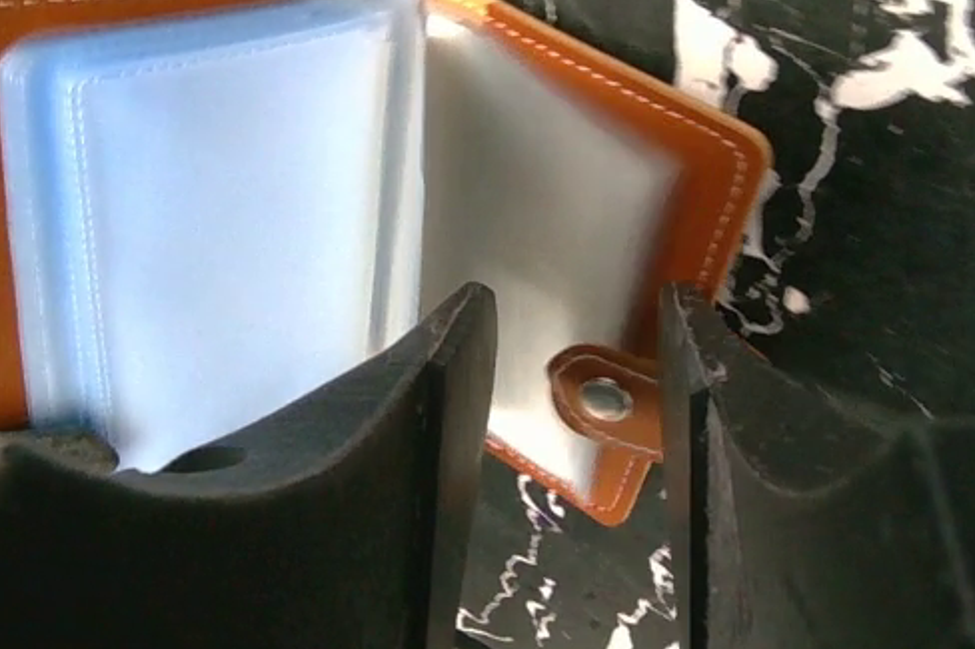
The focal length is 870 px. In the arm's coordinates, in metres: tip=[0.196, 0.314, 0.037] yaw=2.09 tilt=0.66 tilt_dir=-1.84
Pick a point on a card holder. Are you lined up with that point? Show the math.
Card holder: at (588, 172)
Spot straight below the gripper: (596, 280)
Gap right in the image: about -0.002 m
Gap up in the image: about 0.020 m
Image right, in the arm's axes = (cos(yaw), sin(yaw)) = (cos(2.09), sin(2.09)) = (-0.496, 0.868)
Image up, in the arm's axes = (-sin(yaw), cos(yaw)) = (-0.868, -0.496)
Move = gap right * image right + gap up * image up = -0.002 * (-0.496, 0.868) + 0.020 * (-0.868, -0.496) = (-0.016, -0.012) m
Goal = tip + move = (0.196, 0.314) + (-0.016, -0.012) = (0.180, 0.302) m
Length of the move = sqrt((-0.016)^2 + (-0.012)^2) = 0.02000 m
Lined up (within 0.02 m)? 0.02000 >= 0.02, so no
